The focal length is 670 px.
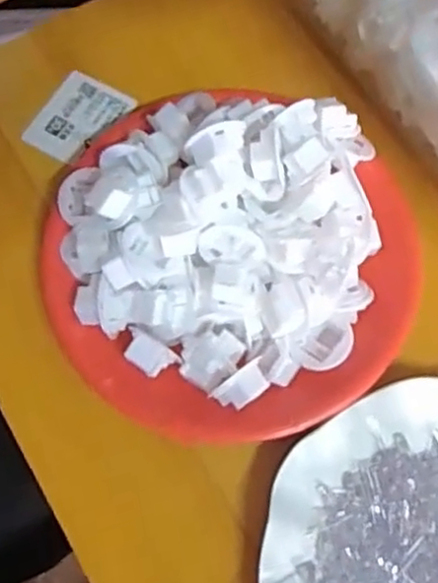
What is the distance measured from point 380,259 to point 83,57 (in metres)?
0.24

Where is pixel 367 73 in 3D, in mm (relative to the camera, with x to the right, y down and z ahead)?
(89, -131, 390)

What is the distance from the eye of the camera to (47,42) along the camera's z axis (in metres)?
0.43

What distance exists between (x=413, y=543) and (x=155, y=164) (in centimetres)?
22.2

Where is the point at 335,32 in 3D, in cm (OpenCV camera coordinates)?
(7.1, -15.8, 39.5)

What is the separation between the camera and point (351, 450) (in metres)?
0.33

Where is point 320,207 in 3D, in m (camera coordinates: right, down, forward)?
(0.052, -0.044, 0.341)

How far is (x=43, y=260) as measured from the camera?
35.5 centimetres

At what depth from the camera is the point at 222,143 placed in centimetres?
32.5

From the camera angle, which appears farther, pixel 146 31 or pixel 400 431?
pixel 146 31

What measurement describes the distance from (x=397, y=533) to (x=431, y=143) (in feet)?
0.69

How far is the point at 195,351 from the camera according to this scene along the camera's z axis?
0.34 m

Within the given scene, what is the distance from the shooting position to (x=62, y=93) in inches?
16.26

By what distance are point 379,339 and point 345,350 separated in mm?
21

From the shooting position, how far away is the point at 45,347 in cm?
38.0

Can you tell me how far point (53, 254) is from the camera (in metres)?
0.35

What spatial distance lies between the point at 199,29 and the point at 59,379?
249 millimetres

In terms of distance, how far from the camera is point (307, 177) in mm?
330

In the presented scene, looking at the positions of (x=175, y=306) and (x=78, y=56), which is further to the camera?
(x=78, y=56)

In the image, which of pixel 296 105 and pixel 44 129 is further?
pixel 44 129

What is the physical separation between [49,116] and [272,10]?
0.17 m
